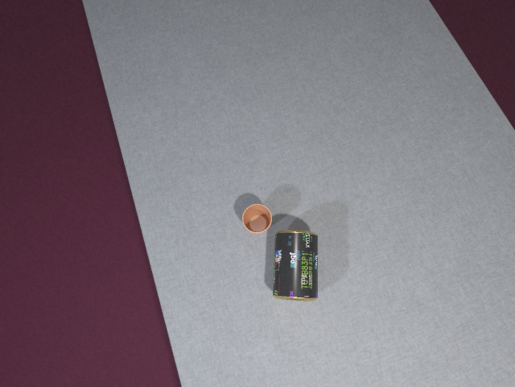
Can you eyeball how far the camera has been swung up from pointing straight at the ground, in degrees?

16

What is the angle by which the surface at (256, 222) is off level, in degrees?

0

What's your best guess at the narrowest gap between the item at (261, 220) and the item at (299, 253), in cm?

1.5

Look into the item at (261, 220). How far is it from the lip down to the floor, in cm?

4.9

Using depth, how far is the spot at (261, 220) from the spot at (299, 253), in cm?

11.6

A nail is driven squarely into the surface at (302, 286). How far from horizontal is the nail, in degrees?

77

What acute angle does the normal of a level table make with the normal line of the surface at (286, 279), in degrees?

26

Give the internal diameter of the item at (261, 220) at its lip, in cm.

4.8

